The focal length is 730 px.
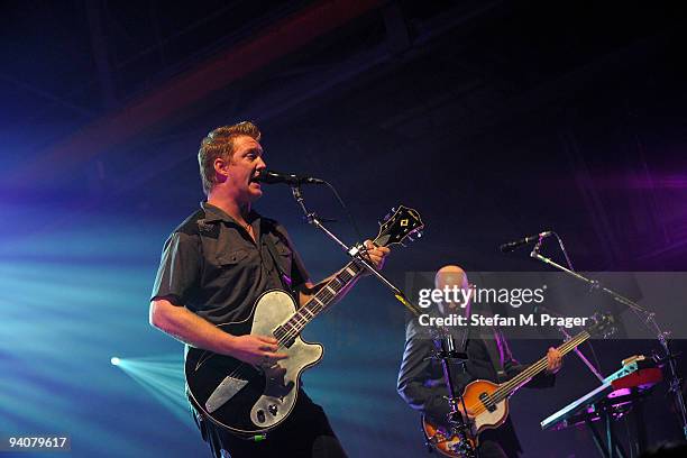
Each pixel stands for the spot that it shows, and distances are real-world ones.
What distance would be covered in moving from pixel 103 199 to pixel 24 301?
5.07ft

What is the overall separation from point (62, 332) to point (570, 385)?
557 centimetres

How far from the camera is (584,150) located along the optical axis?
8.18m

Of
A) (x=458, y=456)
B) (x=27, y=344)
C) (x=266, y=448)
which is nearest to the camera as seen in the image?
(x=266, y=448)

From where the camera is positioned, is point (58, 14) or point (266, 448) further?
point (58, 14)

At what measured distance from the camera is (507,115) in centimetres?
738

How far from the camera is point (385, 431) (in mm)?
8125

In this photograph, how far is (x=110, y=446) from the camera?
771cm

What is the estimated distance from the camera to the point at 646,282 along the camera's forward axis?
7902mm

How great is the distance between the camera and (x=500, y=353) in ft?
19.6

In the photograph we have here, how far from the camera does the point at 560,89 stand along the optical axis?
23.0 feet

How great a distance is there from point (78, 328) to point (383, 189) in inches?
144

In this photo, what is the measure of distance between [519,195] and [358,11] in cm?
398

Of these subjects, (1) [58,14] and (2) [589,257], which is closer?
(1) [58,14]

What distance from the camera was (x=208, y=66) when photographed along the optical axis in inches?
235

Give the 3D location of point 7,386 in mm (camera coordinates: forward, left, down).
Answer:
(7656, 3515, 1649)

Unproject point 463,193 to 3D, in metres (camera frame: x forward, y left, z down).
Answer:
(8.73, -1.42, -0.42)

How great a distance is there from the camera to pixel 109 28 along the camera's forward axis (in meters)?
6.33

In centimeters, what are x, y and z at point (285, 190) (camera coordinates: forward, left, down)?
(808, 64, -43)

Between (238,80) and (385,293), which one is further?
(385,293)

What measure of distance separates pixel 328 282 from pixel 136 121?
11.6 ft

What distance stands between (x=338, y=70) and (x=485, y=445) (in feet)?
10.6

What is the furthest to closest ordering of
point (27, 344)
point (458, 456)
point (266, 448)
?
point (27, 344)
point (458, 456)
point (266, 448)
